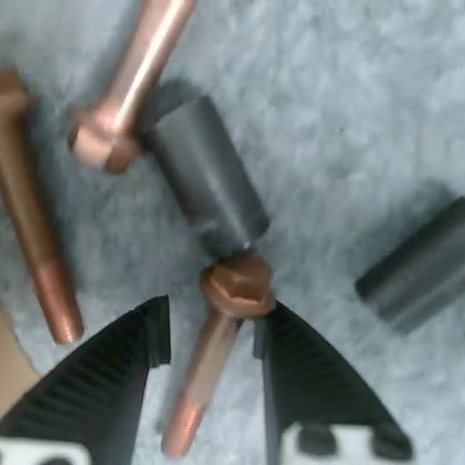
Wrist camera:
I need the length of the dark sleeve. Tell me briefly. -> Roughly 35 millimeters.
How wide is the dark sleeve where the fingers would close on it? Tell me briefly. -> Maybe 17 millimeters.
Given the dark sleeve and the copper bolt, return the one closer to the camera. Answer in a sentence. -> That would be the dark sleeve.
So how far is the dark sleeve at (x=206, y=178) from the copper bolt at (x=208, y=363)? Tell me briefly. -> Around 55 millimeters, point to point.
